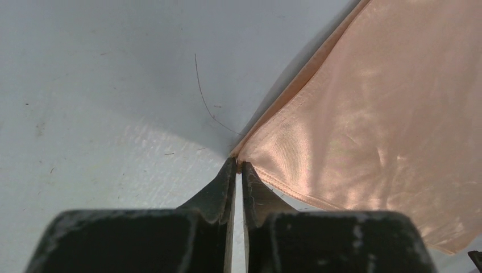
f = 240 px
Along the gripper's pointing direction, would the cloth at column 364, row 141 lie beyond a 3 in advance?
(A) No
(B) Yes
Answer: (A)
Is the target, the cloth, left or right of where the fingers are?
(A) left
(B) right
Answer: (B)
